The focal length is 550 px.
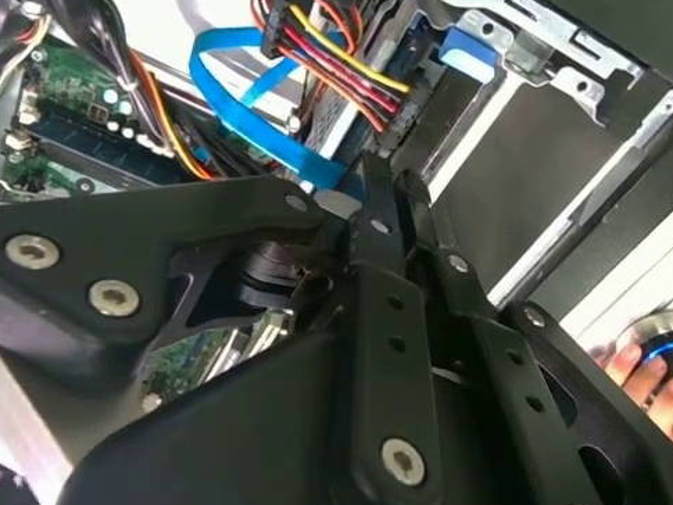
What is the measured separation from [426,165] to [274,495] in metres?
0.141

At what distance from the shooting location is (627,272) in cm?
41.2

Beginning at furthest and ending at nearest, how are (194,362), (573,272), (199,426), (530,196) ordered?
(194,362) > (530,196) > (573,272) > (199,426)

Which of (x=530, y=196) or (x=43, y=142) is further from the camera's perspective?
(x=43, y=142)

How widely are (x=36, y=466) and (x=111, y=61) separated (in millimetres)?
219

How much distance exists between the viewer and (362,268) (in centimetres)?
10.1

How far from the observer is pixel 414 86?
170 mm

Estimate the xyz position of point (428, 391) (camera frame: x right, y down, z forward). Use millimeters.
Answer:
(13, 20, 79)

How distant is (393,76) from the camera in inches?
6.75

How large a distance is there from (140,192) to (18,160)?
29.8 centimetres

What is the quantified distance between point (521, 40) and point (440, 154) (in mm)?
44

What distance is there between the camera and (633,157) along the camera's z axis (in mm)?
167

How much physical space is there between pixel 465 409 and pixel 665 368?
1.324 ft

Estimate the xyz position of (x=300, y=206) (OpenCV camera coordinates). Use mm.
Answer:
(-8, -10, 116)

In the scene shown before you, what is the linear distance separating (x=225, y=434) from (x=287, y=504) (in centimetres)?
1.1

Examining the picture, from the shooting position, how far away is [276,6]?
0.525 feet

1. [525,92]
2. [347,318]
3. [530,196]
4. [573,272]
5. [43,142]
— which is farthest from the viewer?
[43,142]

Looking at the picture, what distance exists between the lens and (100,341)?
0.068 m

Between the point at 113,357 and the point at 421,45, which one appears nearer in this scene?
the point at 113,357

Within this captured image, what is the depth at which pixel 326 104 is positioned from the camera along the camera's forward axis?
211mm

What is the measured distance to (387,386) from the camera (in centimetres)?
7.6

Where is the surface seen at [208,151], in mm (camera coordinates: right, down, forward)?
(-66, -52, 282)
